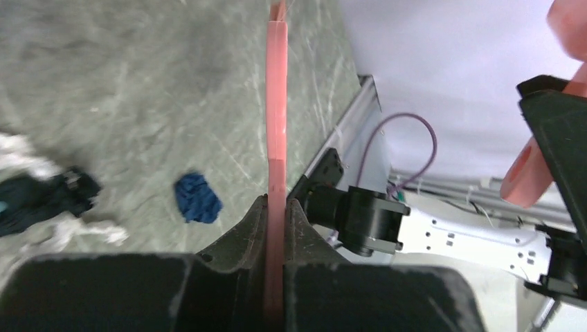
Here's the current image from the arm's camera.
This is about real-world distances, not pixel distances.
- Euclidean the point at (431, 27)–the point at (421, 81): 10.4 centimeters
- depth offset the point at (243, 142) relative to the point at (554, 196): -19.8 centimeters
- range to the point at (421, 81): 54.6 centimeters
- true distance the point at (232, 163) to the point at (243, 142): 2.9 centimeters
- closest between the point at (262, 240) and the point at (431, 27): the point at (262, 240)
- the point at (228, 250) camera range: 8.3 centimeters
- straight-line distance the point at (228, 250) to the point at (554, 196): 70.5 centimeters
